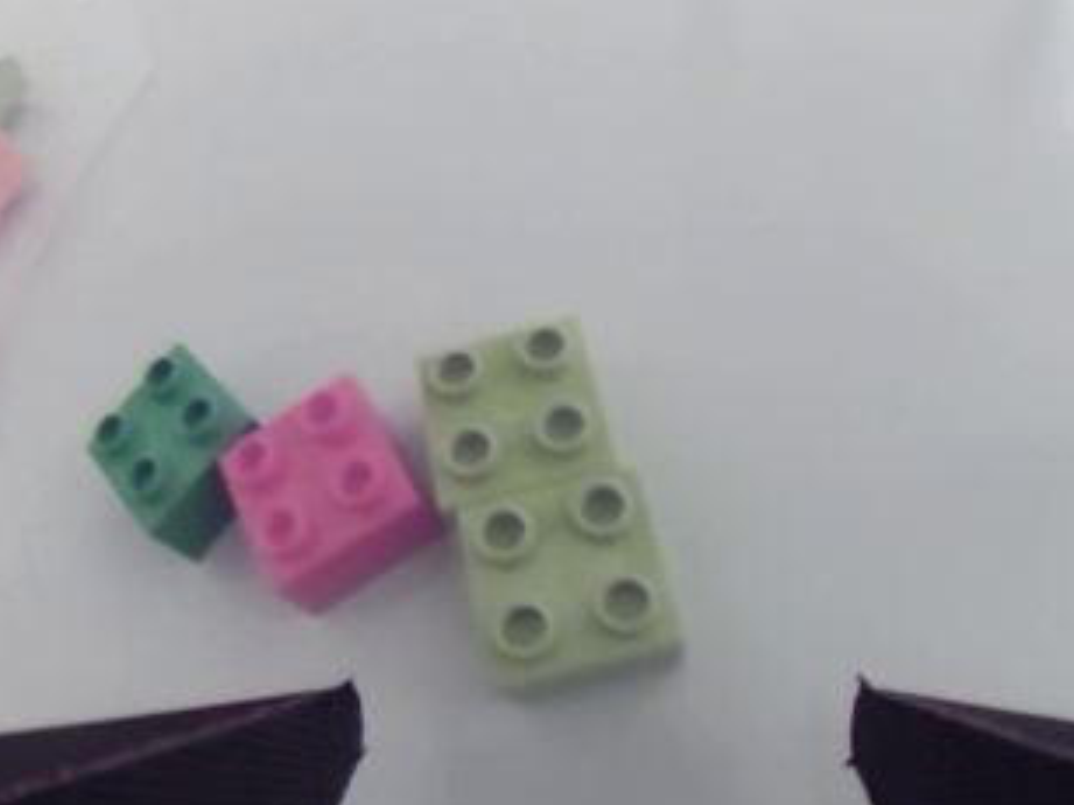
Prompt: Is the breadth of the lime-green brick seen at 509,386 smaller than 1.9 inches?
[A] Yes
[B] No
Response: [A] Yes

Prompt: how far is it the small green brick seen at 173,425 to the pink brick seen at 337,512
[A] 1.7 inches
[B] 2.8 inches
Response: [A] 1.7 inches

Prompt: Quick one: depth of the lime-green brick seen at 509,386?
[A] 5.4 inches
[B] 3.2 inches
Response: [A] 5.4 inches

